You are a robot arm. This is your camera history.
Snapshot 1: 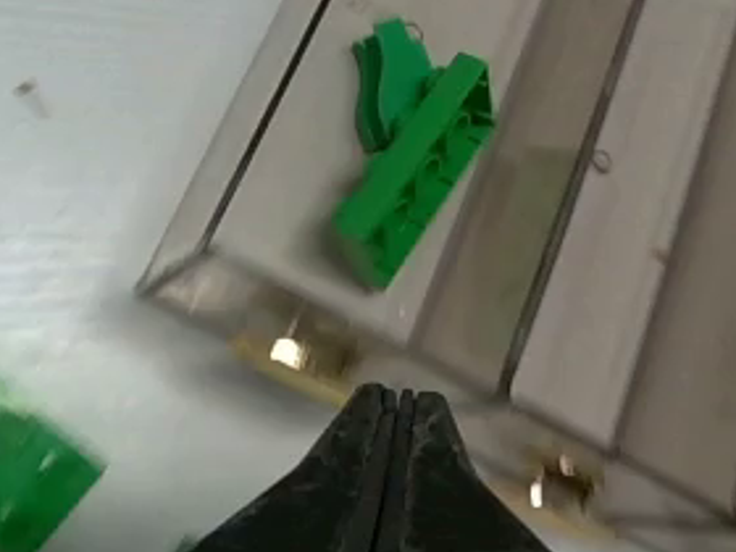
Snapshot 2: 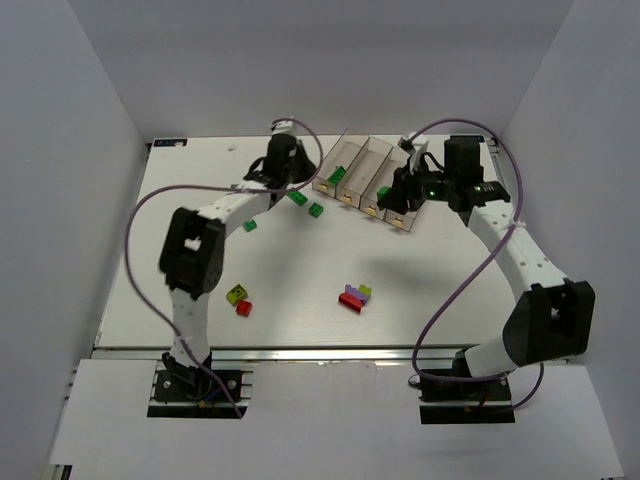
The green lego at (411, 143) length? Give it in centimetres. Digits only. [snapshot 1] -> 6.8
